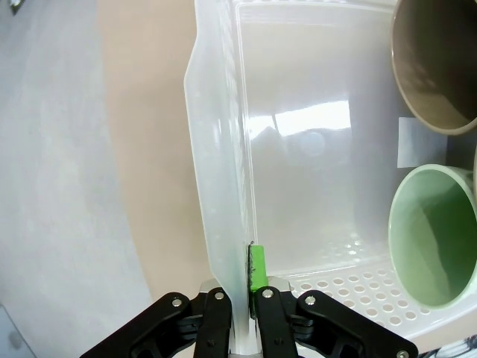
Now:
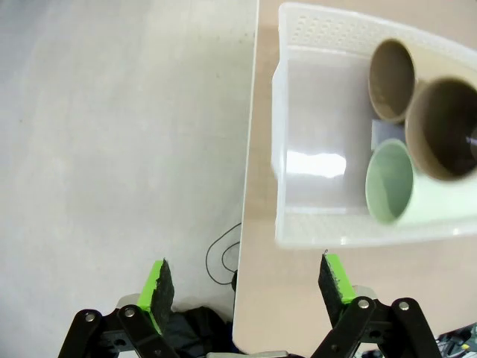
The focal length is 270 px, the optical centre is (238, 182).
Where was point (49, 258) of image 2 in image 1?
[82, 254]
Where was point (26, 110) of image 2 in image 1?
[32, 122]
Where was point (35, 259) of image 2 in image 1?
[70, 257]
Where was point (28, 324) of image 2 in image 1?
[76, 317]
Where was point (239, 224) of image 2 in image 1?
hidden
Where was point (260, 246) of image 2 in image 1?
[160, 268]
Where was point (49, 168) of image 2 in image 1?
[64, 171]
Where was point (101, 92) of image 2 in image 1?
[94, 89]
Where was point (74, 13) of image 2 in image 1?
[53, 19]
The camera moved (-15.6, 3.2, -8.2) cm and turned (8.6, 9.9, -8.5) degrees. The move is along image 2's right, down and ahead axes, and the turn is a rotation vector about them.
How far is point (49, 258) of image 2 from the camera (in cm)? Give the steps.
Match in image 1: (82, 254)
Lens distortion: too large to triangulate
Estimated depth ≈ 122.7 cm
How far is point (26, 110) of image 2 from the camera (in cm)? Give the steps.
Match in image 1: (32, 122)
Lens distortion: too large to triangulate
Estimated depth ≈ 111.0 cm
